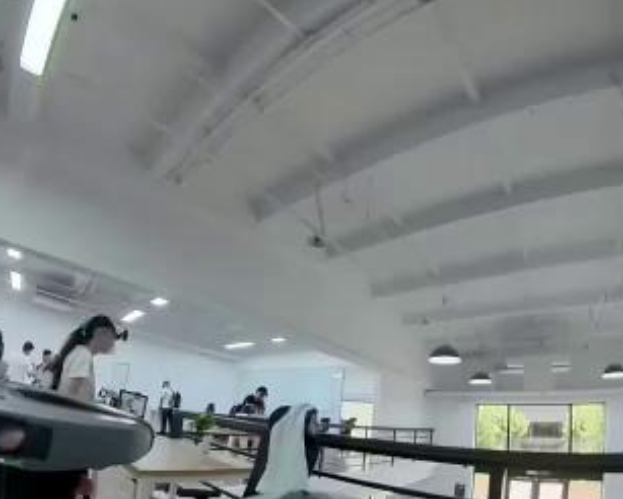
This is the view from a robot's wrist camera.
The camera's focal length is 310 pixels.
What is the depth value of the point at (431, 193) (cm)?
382 centimetres

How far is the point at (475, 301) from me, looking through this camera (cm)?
549 centimetres

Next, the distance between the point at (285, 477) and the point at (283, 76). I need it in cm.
268 centimetres

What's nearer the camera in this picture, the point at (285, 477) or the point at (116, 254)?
the point at (285, 477)

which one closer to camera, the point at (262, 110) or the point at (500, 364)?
the point at (262, 110)

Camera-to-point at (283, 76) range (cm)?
237 centimetres

